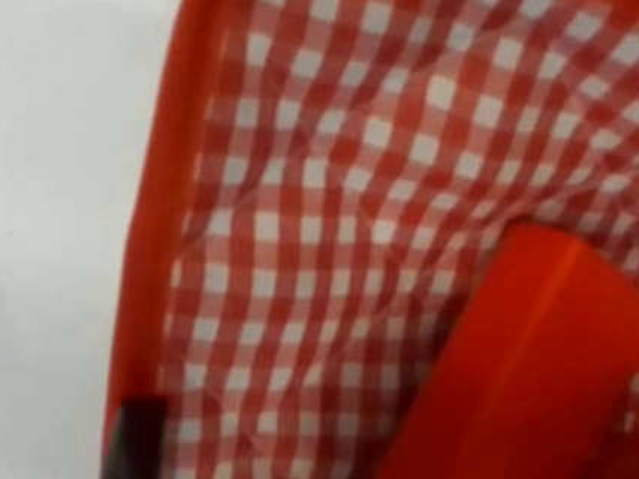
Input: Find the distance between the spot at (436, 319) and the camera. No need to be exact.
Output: Its depth is about 0.19 m.
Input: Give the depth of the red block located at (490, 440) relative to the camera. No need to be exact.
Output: It's about 0.17 m away.
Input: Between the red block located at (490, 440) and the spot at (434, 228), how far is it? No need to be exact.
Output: Just about 0.04 m.
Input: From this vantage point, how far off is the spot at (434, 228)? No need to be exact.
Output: 0.18 m or so.
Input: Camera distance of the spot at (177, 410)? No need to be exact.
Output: It's about 0.16 m away.
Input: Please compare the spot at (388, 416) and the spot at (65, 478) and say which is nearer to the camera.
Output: Should be the spot at (388, 416).
